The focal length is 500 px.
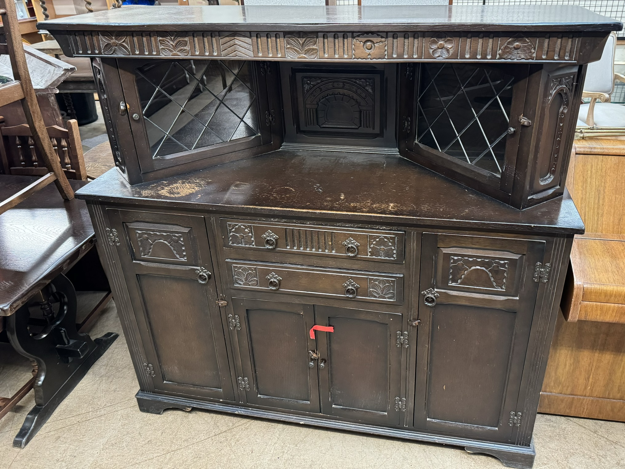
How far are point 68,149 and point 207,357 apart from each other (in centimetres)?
145

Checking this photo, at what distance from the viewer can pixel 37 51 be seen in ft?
10.0

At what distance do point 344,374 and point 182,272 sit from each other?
0.79 metres

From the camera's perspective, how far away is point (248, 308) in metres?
2.06

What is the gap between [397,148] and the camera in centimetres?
219

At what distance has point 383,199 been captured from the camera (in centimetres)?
182

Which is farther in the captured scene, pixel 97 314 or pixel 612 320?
pixel 97 314

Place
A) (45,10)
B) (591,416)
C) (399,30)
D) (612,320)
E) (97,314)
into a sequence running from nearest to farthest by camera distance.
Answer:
(399,30) < (612,320) < (591,416) < (97,314) < (45,10)

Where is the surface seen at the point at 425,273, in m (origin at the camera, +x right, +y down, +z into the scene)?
(0.40, 0.14, 1.79)

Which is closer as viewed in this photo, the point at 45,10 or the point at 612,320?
the point at 612,320

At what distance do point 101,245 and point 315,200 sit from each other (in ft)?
3.01

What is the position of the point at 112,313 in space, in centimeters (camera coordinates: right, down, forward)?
(-123, 48, 311)

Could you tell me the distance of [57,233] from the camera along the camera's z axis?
245 cm

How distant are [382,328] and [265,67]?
117 centimetres

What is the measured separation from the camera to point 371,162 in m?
2.15

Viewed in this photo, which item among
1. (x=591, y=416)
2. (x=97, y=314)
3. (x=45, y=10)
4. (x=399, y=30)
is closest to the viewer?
(x=399, y=30)

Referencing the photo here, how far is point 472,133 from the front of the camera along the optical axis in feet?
5.95

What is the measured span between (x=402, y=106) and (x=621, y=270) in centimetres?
105

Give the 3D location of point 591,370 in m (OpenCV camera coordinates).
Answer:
(1.20, 0.58, 2.17)

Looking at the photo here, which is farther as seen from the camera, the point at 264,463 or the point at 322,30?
the point at 264,463

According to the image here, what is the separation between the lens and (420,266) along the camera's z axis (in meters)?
1.78

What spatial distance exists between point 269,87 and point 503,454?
1815 mm

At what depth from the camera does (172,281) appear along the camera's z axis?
209 cm
